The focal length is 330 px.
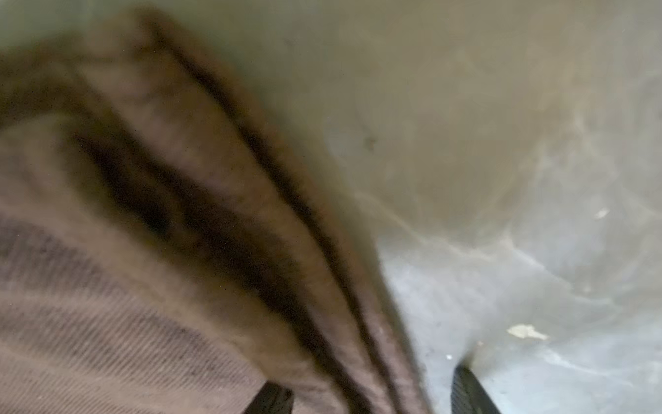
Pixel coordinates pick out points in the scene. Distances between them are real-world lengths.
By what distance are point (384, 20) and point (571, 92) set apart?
0.110 feet

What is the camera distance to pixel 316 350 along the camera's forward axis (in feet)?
0.298

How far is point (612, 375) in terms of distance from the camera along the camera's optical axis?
0.098 metres

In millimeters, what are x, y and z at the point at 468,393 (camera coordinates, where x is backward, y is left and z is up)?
(-78, -34, -42)

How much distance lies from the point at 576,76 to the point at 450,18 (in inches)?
0.90

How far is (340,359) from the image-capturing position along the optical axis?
0.092 meters

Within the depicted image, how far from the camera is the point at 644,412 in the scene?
106 mm

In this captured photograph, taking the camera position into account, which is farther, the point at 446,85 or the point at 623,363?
the point at 623,363

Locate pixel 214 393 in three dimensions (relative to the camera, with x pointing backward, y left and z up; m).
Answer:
(-0.103, 0.034, -0.052)

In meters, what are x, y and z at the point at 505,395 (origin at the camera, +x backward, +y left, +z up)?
(-0.108, -0.059, -0.059)

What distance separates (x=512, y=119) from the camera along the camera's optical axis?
0.057m

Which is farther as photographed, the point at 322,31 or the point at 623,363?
the point at 623,363

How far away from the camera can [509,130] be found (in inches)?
2.29

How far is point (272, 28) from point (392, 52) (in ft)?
0.069

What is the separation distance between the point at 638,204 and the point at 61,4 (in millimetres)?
111

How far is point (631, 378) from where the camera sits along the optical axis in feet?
0.319

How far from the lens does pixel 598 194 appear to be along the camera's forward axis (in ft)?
0.204

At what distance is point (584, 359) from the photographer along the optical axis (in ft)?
0.312

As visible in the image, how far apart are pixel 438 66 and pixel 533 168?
27mm

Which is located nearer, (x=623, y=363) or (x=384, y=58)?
(x=384, y=58)
